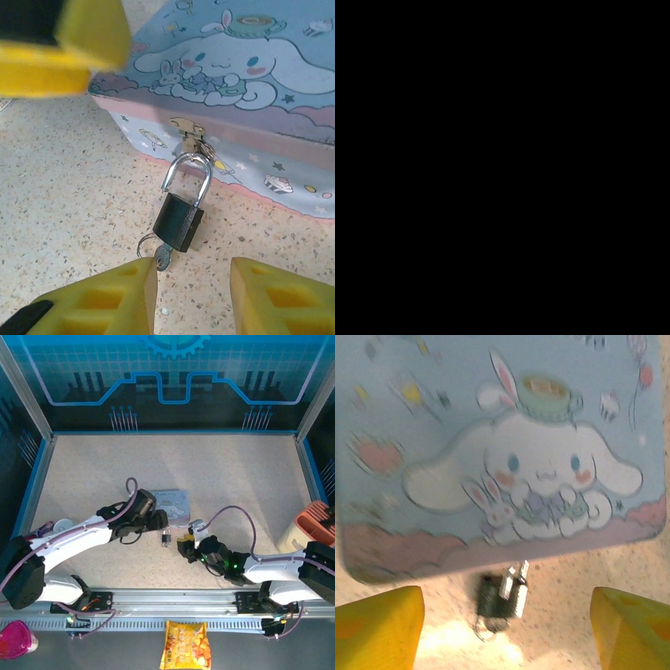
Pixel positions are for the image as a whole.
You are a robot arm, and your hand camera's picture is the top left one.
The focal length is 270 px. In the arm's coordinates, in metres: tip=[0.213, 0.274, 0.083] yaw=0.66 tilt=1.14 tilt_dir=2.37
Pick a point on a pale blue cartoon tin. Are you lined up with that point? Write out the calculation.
Pale blue cartoon tin: at (259, 69)
Going straight down, the gripper lands at: (233, 312)
Error right in the image ≈ 0.039 m
Error up in the image ≈ 0.099 m
Image right, in the arm's axes = (cos(yaw), sin(yaw)) = (cos(0.66), sin(0.66)) = (0.790, 0.613)
Image up, in the arm's axes = (-sin(yaw), cos(yaw)) = (-0.613, 0.790)
Move = error right · image right + error up · image up = 0.039 · (0.790, 0.613) + 0.099 · (-0.613, 0.790) = (-0.030, 0.102) m
New position = tip + move = (0.213, 0.274) + (-0.030, 0.102) = (0.183, 0.376) m
Length of the move = √((-0.030)² + 0.102²) = 0.106 m
Lined up (within 0.02 m)? 0.106 ≥ 0.02, so no
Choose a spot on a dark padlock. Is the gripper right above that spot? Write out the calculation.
Dark padlock: at (179, 221)
Going straight down, the gripper lands at: (233, 312)
Error right in the image ≈ -0.023 m
Error up in the image ≈ 0.047 m
Image right, in the arm's axes = (cos(yaw), sin(yaw)) = (cos(0.66), sin(0.66)) = (0.790, 0.613)
Image up, in the arm's axes = (-sin(yaw), cos(yaw)) = (-0.613, 0.790)
Move = error right · image right + error up · image up = -0.023 · (0.790, 0.613) + 0.047 · (-0.613, 0.790) = (-0.047, 0.023) m
New position = tip + move = (0.213, 0.274) + (-0.047, 0.023) = (0.166, 0.297) m
Length of the move = √((-0.047)² + 0.023²) = 0.052 m
Lined up (within 0.02 m)? 0.052 ≥ 0.02, so no
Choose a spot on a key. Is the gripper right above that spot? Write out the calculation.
Key: at (162, 260)
Going straight down, the gripper lands at: (233, 312)
Error right in the image ≈ -0.041 m
Error up in the image ≈ 0.032 m
Image right, in the arm's axes = (cos(yaw), sin(yaw)) = (cos(0.66), sin(0.66)) = (0.790, 0.613)
Image up, in the arm's axes = (-sin(yaw), cos(yaw)) = (-0.613, 0.790)
Move = error right · image right + error up · image up = -0.041 · (0.790, 0.613) + 0.032 · (-0.613, 0.790) = (-0.052, 0.000) m
New position = tip + move = (0.213, 0.274) + (-0.052, 0.000) = (0.161, 0.274) m
Length of the move = √((-0.052)² + 0.000²) = 0.052 m
Lined up (within 0.02 m)? 0.052 ≥ 0.02, so no
